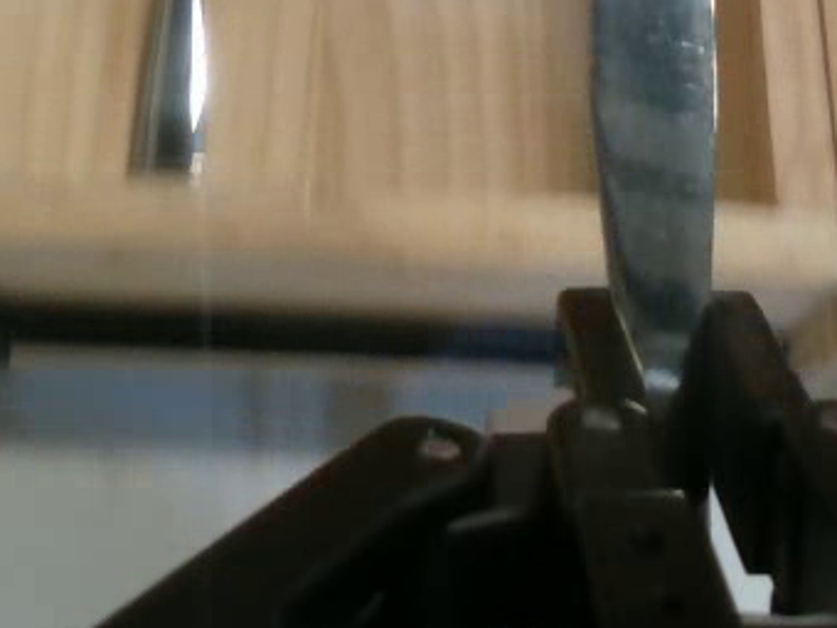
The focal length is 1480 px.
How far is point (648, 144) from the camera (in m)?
0.179
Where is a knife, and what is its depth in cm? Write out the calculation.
Pixel: (653, 23)
Edges: (594, 1), (712, 1)
Size in the image = 712 − 594 = 118 px
Real size ≈ 1.4 cm
Depth = focal length × real size ÷ size in the image = 1480 × 1.4 ÷ 118 = 17.6 cm
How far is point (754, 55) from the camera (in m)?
0.356
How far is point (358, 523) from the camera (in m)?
0.125
